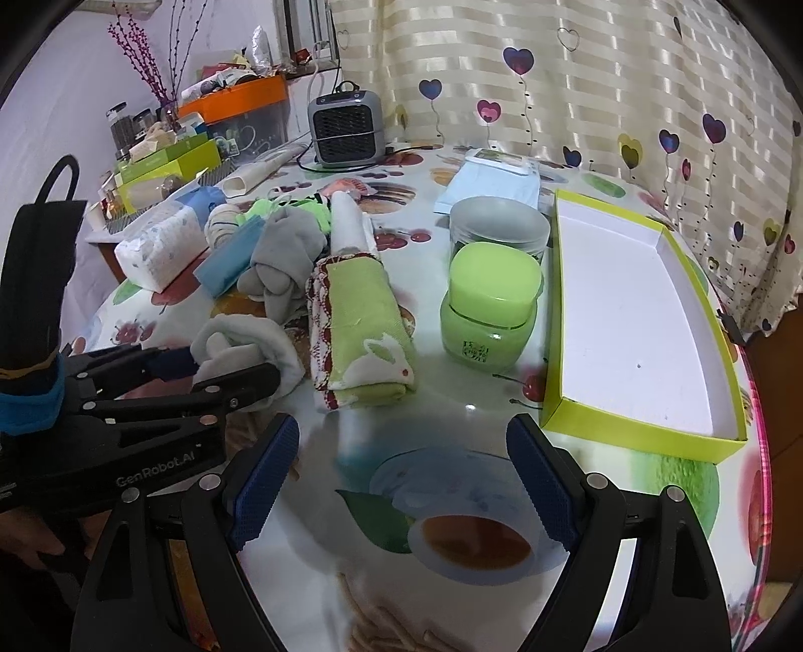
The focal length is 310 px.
Compared with the green box at (163,157), is the green towel at (364,354) on the right or the left in the picture? Answer: right
Toward the green box at (163,157): does the green jar go closer to the camera or farther from the camera? Answer: farther
To be placed on the green jar, does the green box at (163,157) have to go down or up in the frame? Answer: down
In this wrist-camera shot, is the shallow lime-green rectangular box at (642,374) to the right or the left of the green box at (163,157)? Answer: right
Is the width of the green towel at (364,354) shorter than 10 cm? Answer: yes
Answer down or up: on screen, which way is the green box at (163,157) from the shallow lime-green rectangular box at (642,374)? Answer: up
Could you check if the green jar is to the left or right of the green box at (163,157) in this image? Answer: right
